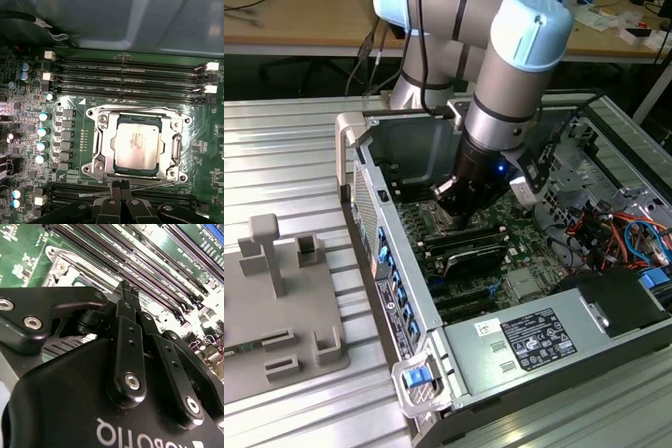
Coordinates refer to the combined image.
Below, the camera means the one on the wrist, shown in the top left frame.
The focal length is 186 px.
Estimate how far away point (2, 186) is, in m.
0.177
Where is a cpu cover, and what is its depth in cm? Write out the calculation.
Pixel: (102, 140)
Edge pixels: (93, 141), (181, 148)
Size in pixels = sqrt((181 - 93)^2 + (148 - 141)^2) = 88 px
Real size ≈ 8.3 cm
Distance = focal length * real size / size in pixels = 186 * 8.3 / 88 = 17.5 cm
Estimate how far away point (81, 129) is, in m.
0.183
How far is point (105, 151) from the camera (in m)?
0.176
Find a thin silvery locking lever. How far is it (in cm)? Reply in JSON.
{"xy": [159, 185], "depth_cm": 17.8}
